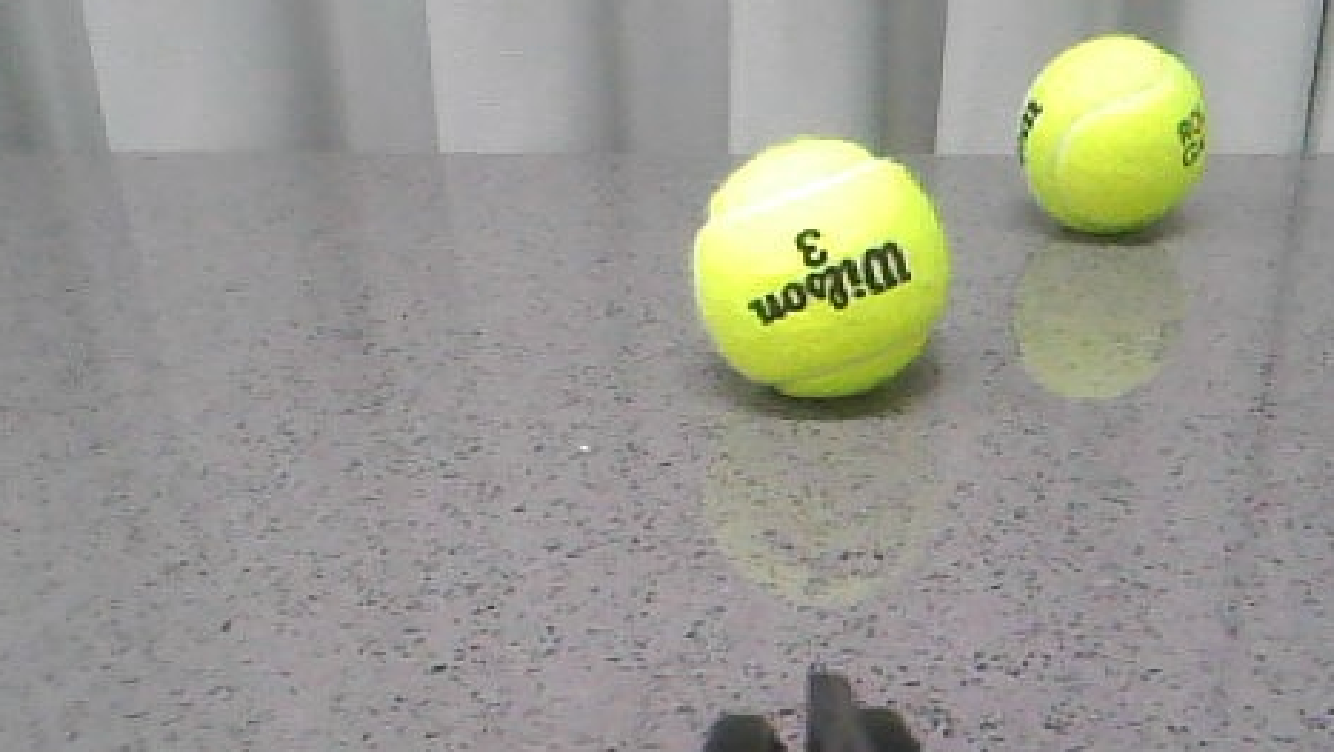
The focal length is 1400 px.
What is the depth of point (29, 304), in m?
0.494
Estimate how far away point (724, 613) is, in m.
0.292
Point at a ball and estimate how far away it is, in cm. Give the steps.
Pixel: (818, 241)
Opposite edges: (705, 217), (934, 322)
Size in pixels = √((934 - 705)² + (322 - 217)²) = 252 px
Actual size ≈ 6.7 cm
Depth = focal length × actual size / size in pixels = 1400 × 6.7 / 252 = 37.2 cm
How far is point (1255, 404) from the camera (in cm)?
38.0
